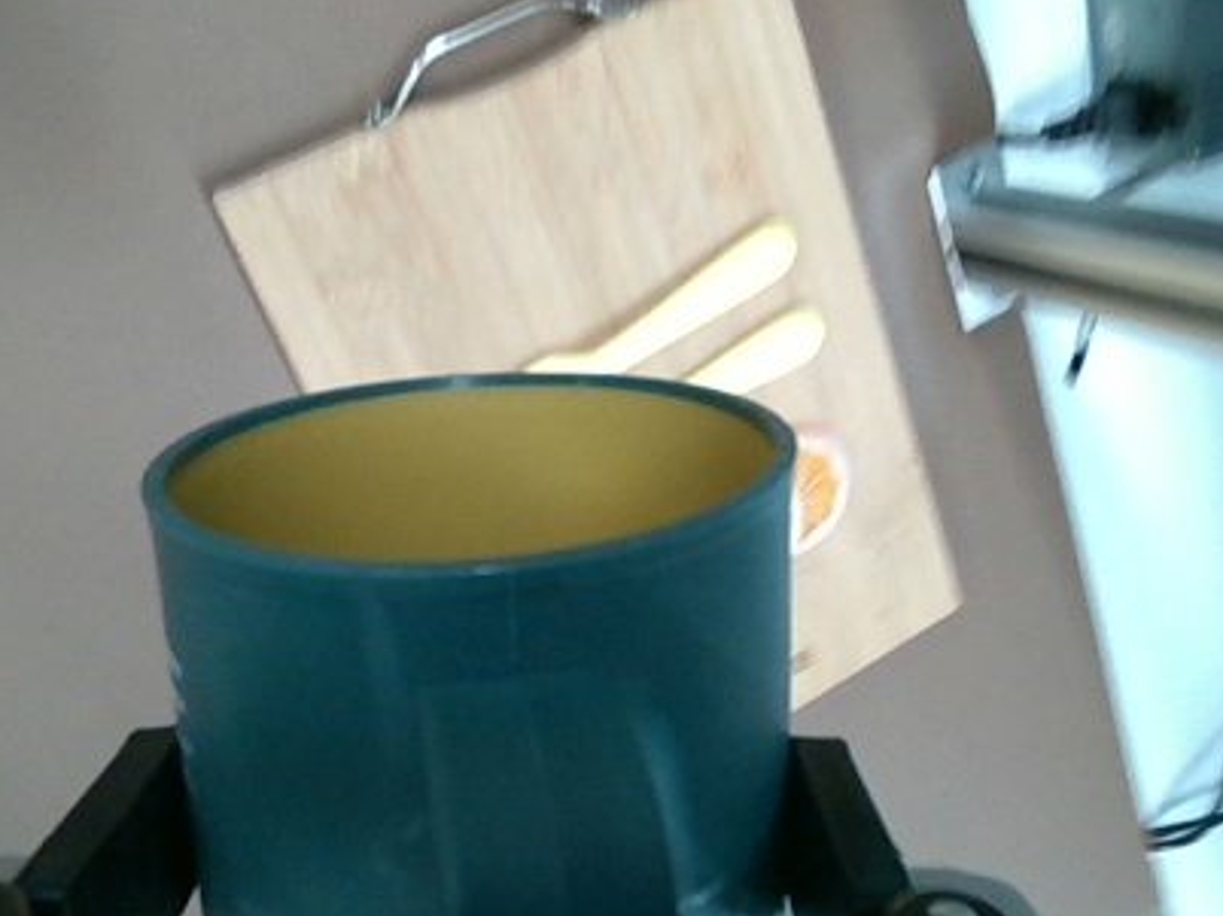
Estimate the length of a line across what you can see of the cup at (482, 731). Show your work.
True span ≈ 6.5 cm
Endpoints: (177, 731), (786, 731)
Span in pixels = 786 − 177 = 609 px
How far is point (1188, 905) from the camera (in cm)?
76.5
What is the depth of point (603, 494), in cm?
16.8
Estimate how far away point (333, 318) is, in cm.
43.5
